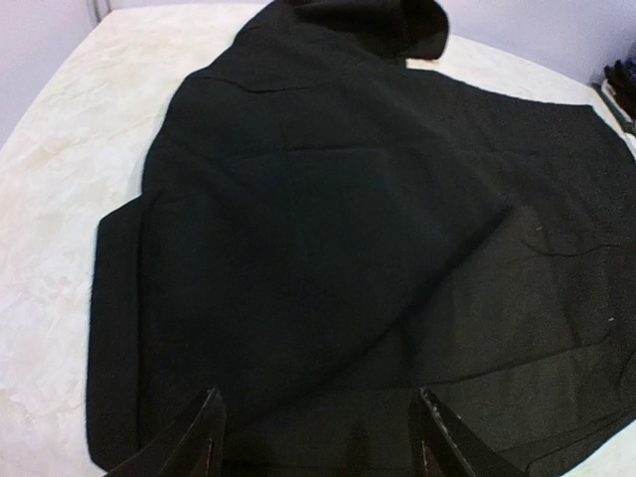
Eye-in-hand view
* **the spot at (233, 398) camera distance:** 15 centimetres.
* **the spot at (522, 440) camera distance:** 15 centimetres.
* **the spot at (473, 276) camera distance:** 20 centimetres.
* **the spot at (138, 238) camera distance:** 18 centimetres.
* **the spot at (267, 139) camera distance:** 24 centimetres.
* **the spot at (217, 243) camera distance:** 19 centimetres.
